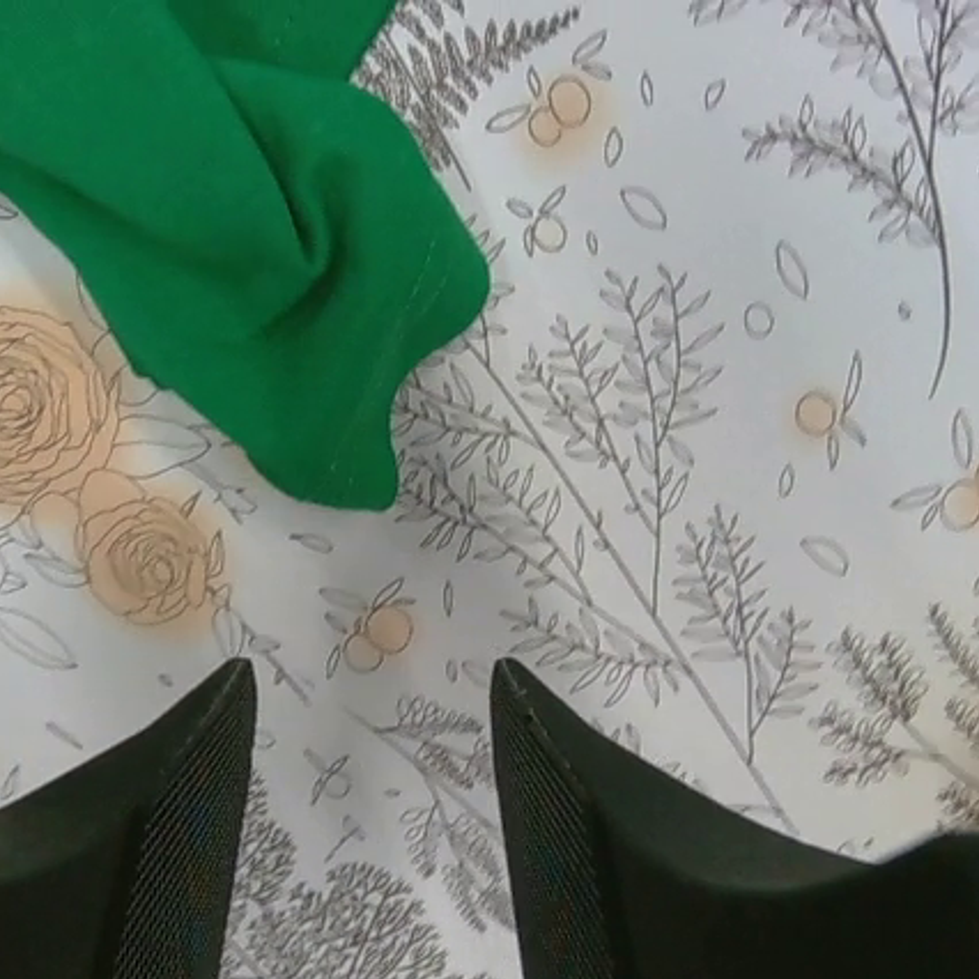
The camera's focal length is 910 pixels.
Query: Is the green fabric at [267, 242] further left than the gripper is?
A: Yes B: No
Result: A
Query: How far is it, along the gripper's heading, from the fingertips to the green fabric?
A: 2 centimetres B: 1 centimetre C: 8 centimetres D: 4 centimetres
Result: D
